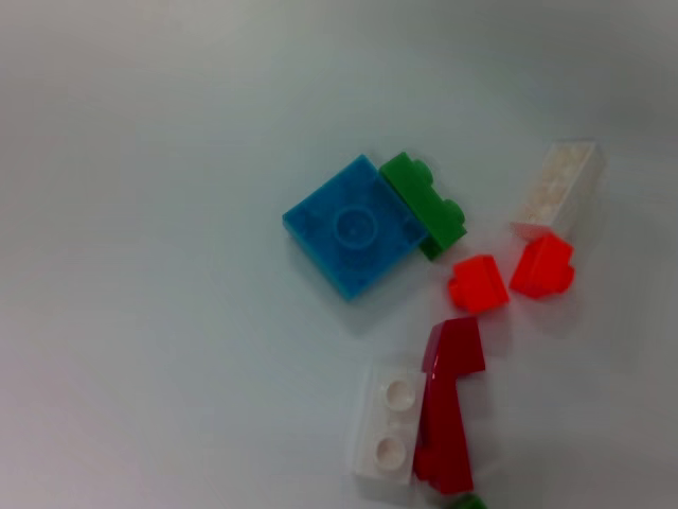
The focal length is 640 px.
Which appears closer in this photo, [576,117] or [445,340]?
[445,340]

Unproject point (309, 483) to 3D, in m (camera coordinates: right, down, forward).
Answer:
(-0.010, 0.065, 0.186)

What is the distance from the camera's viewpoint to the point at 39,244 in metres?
0.19

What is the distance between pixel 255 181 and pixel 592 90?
121 millimetres

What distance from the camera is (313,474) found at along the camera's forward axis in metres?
0.19

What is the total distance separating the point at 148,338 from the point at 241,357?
2.7 cm

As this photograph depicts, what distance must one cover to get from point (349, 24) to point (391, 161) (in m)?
0.06

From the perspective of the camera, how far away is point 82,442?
0.18m

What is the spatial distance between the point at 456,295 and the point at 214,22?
4.71 inches

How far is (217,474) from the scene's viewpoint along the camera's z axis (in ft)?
0.60

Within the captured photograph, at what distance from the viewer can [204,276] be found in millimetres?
196

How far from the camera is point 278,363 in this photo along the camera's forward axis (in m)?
0.19

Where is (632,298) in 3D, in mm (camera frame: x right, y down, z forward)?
(93, 13, 210)

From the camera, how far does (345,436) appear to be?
190 millimetres

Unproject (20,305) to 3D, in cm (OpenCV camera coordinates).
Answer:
(-9.4, 1.4, 18.8)

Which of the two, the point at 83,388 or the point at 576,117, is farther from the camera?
the point at 576,117

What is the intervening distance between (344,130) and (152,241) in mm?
71

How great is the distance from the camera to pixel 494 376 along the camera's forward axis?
19.9 cm

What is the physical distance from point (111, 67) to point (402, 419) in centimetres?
14.2

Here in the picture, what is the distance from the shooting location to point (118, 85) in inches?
8.12
